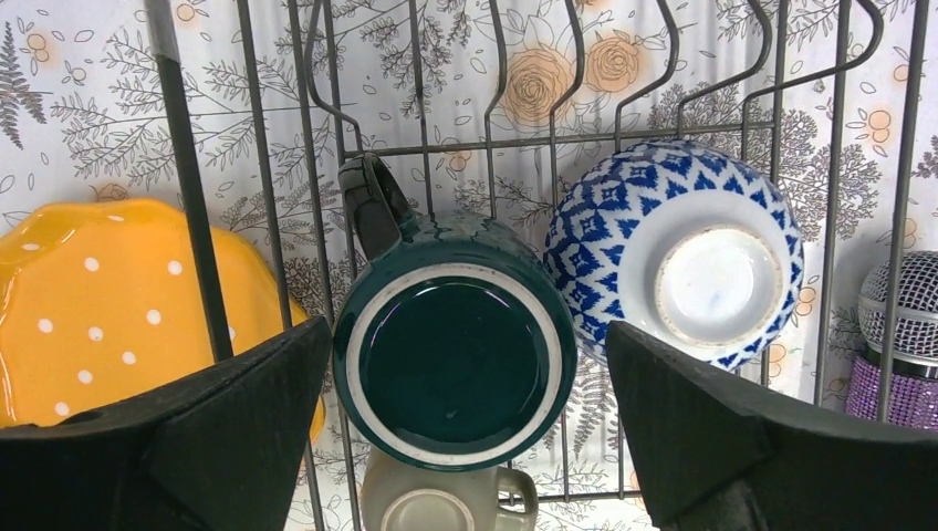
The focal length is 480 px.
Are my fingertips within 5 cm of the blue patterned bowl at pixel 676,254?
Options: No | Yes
No
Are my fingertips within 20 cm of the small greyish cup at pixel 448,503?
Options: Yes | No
Yes
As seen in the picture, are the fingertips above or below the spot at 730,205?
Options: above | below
below
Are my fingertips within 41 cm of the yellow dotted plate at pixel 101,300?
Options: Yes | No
Yes
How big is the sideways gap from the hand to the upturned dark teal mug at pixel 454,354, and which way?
0.3 cm left.
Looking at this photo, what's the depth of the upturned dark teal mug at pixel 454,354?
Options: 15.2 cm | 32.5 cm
15.2 cm
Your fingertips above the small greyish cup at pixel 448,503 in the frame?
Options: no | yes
yes
